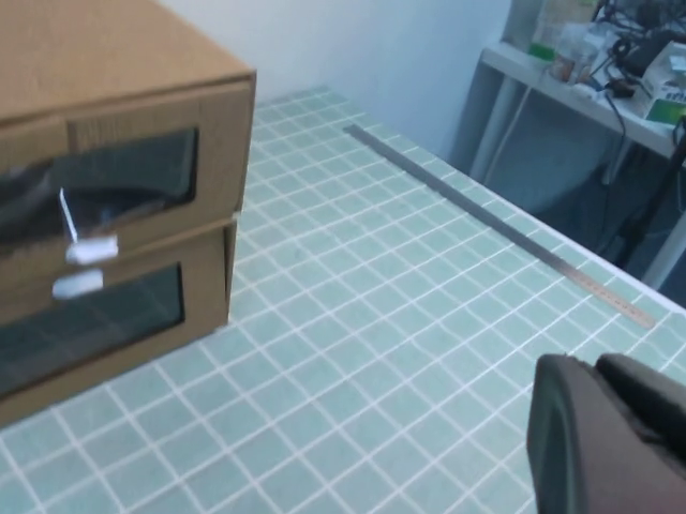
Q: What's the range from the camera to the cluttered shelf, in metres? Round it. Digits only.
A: 1.28
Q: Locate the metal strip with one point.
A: (504, 224)
